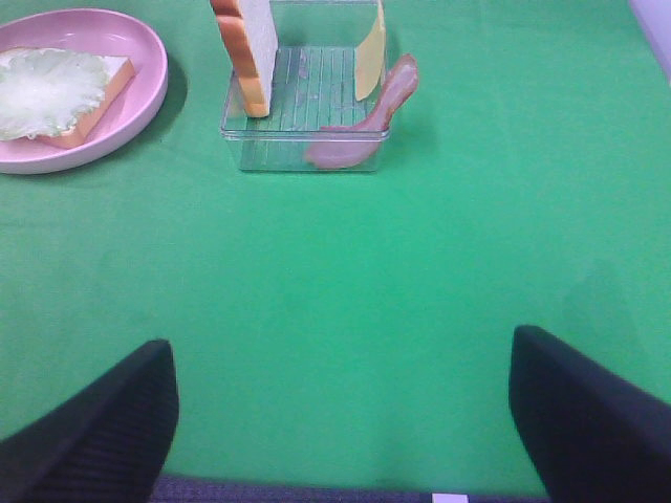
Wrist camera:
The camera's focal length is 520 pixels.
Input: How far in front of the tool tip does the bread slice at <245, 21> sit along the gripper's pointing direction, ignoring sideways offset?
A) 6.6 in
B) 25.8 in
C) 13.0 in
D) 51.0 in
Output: C)
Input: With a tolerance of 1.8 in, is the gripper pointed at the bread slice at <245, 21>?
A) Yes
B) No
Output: B)
